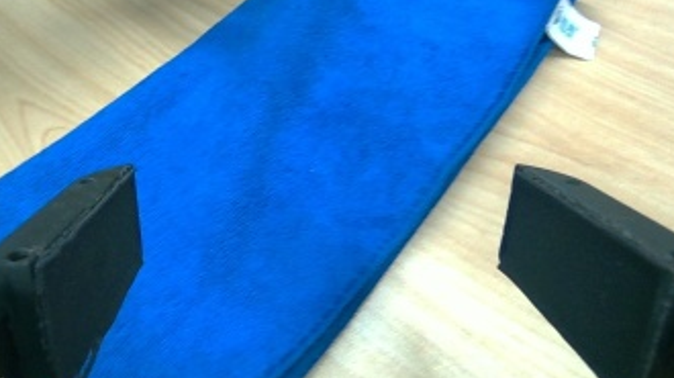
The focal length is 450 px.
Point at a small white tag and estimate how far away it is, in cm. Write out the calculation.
Pixel: (570, 29)
Endpoints: (553, 12), (595, 51)
Span in the image = √((595 - 553)² + (51 - 12)²) = 57 px
Actual span ≈ 2.7 cm
Distance = focal length × actual span / span in the image = 450 × 2.7 / 57 = 21.3 cm
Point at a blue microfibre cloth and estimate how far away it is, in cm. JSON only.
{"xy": [301, 131], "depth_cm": 19.3}
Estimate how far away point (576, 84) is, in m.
0.201
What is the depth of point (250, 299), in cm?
15.9
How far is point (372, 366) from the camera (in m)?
0.145
